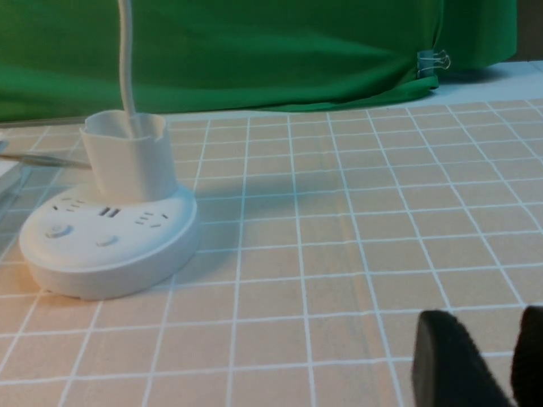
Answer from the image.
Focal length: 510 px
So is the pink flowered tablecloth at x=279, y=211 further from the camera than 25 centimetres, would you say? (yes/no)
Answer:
Pink flowered tablecloth not visible.
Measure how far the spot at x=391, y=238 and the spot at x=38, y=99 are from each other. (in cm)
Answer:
Approximately 46.3 centimetres.
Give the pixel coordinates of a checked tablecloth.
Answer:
x=377, y=226
